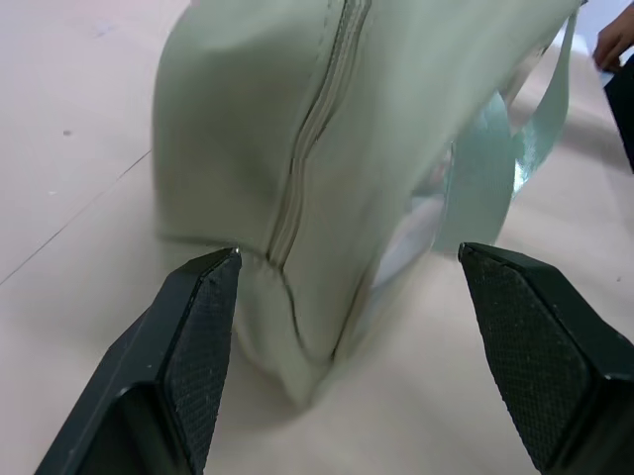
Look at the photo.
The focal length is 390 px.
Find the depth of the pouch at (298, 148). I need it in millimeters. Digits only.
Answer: 103
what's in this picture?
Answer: A pale green zippered bag or pouch sits tilted between two black gripper fingers over a light-colored surface, with part of a person's hand at the upper right.
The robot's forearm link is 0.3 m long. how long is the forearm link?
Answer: The forearm link is 0.3 m long.
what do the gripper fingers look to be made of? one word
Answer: Plastic
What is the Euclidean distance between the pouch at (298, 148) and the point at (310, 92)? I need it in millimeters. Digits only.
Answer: 15
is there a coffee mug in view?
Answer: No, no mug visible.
